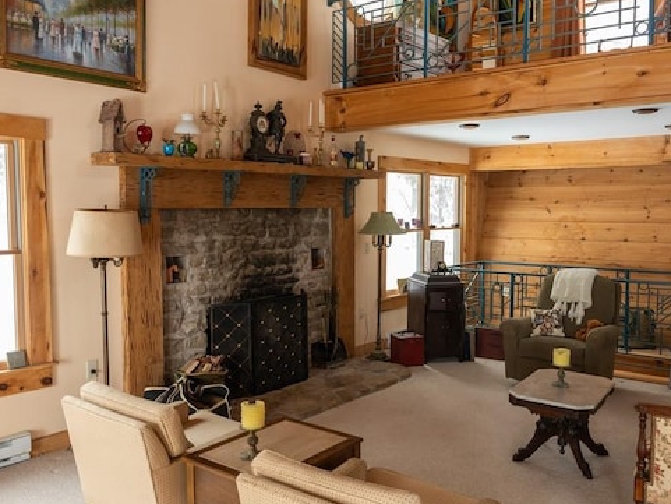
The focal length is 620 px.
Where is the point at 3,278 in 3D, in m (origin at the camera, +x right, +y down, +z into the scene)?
(-1.98, 0.16, 3.66)

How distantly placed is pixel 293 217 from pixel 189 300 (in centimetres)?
135

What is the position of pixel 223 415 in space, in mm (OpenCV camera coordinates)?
(-752, 1099, 4142)

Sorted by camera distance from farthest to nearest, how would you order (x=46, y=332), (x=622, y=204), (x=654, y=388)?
(x=622, y=204) → (x=654, y=388) → (x=46, y=332)

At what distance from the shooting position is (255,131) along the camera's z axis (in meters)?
4.86

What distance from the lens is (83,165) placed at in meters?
3.86

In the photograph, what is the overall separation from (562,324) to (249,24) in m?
3.71

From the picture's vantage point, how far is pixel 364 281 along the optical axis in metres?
6.29

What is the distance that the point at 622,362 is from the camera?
5854mm

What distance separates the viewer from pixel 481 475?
359 centimetres

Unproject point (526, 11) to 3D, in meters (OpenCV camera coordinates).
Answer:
(1.29, -1.62, 4.17)

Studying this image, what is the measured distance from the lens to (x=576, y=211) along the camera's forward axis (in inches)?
309

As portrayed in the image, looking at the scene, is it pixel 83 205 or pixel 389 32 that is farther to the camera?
pixel 389 32

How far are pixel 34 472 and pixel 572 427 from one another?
3.15 metres

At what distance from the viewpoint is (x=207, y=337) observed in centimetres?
471

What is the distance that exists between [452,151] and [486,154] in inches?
20.1

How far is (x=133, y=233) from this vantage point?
3652mm

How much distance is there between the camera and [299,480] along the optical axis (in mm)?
1886

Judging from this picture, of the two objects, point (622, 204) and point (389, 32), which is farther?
point (622, 204)

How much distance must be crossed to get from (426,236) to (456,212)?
0.93 m

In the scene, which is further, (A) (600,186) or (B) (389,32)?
(A) (600,186)

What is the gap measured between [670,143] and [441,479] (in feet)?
15.7

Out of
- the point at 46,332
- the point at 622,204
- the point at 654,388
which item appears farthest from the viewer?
the point at 622,204
